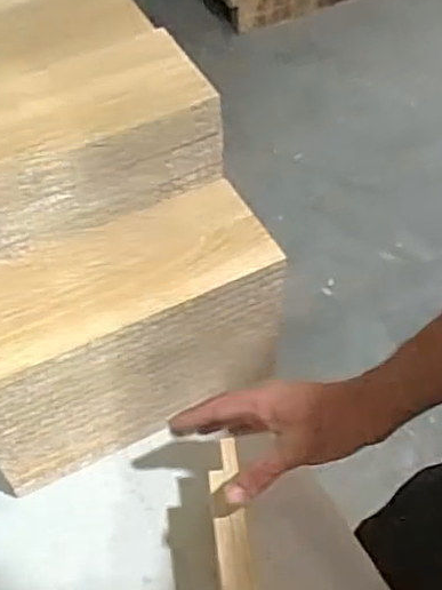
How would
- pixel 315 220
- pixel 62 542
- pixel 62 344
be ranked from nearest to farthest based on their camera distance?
1. pixel 62 344
2. pixel 62 542
3. pixel 315 220

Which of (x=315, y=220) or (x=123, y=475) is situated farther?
(x=315, y=220)

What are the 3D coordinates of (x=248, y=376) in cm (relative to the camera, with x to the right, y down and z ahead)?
(2.8, 8.5, 75.5)

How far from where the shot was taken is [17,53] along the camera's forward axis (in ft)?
2.205

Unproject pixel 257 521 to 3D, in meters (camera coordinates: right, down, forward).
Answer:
(0.034, 0.213, 0.679)

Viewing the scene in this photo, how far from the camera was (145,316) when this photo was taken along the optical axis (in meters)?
0.609

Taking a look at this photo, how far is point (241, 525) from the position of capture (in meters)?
0.578

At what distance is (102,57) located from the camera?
2.168 feet

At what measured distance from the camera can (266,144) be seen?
2.296m

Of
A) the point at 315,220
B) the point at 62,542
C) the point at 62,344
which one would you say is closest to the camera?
the point at 62,344

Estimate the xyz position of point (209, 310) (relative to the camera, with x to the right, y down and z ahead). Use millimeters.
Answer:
(-11, 14, 647)

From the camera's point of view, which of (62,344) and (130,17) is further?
(130,17)

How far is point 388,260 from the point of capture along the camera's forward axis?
2018 millimetres

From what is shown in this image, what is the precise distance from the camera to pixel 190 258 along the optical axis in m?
0.651

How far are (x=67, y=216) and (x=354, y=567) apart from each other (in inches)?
16.30

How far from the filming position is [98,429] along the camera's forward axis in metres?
0.700

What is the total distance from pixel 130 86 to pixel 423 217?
157.3cm

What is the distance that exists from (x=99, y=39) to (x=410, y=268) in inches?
58.75

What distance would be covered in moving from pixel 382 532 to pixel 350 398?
287 millimetres

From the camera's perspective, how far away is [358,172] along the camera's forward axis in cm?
227.8

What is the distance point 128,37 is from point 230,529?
1.464 ft

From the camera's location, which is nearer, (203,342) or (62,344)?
(62,344)

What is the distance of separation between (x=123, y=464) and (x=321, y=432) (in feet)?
0.834
